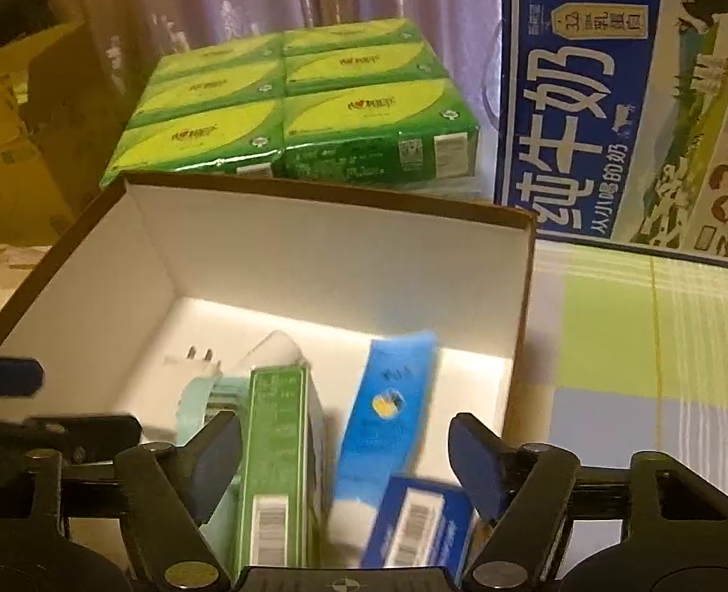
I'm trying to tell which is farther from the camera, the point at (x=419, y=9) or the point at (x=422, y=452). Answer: the point at (x=419, y=9)
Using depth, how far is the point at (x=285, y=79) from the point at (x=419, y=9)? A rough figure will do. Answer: 0.95 m
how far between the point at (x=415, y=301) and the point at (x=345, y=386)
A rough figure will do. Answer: 0.07 m
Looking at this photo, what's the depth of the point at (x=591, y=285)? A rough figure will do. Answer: 0.36 m
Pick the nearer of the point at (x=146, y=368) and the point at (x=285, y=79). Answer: the point at (x=146, y=368)
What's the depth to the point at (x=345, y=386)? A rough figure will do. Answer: 0.32 m
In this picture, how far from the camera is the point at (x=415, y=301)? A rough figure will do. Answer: 0.30 m
